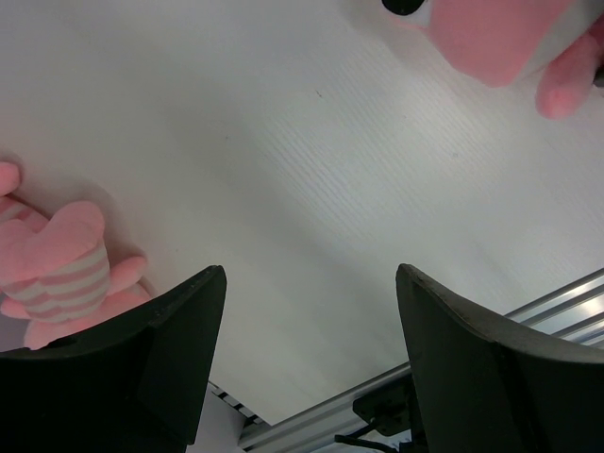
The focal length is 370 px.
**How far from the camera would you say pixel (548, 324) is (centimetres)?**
35.4 cm.

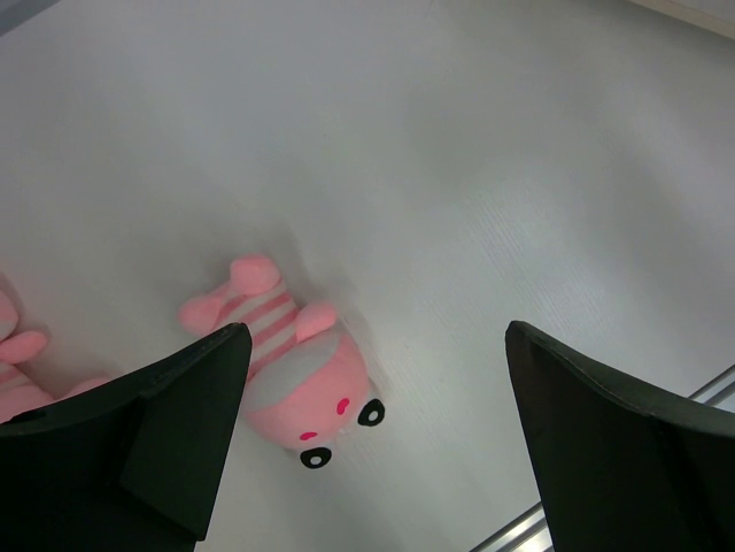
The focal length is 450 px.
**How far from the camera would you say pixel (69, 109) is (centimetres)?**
44.4 cm.

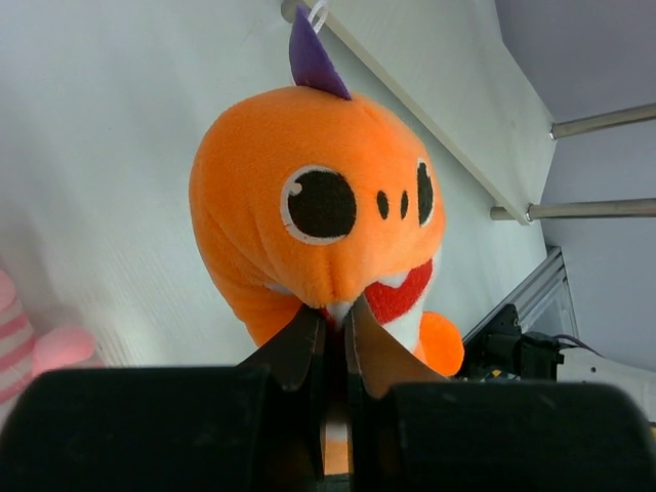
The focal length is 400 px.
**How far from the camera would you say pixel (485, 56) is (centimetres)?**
55.9 cm.

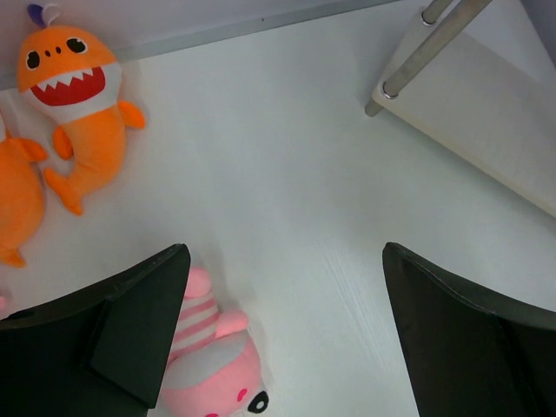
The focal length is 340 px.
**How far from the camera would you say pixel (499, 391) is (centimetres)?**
6.8 cm.

